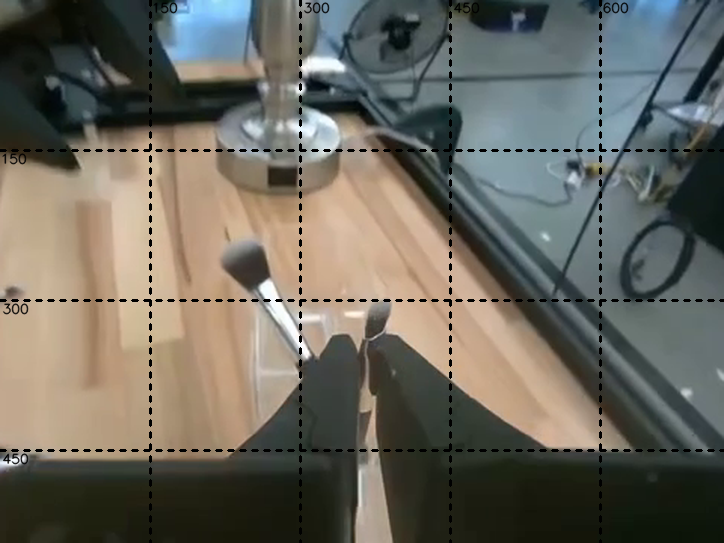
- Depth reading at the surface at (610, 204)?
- ~222.1 centimetres.
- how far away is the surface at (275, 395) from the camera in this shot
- ~30.3 centimetres.
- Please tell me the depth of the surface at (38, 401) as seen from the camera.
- ~27.1 centimetres.
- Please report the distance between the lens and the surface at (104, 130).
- ~49.8 centimetres.
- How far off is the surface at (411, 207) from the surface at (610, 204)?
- ~203.6 centimetres.
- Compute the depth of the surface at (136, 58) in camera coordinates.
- ~16.5 centimetres.
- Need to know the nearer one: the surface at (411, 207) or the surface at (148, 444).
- The surface at (148, 444).
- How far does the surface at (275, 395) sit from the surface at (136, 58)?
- ~20.8 centimetres.
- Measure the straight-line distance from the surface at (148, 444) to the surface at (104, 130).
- ~37.3 centimetres.
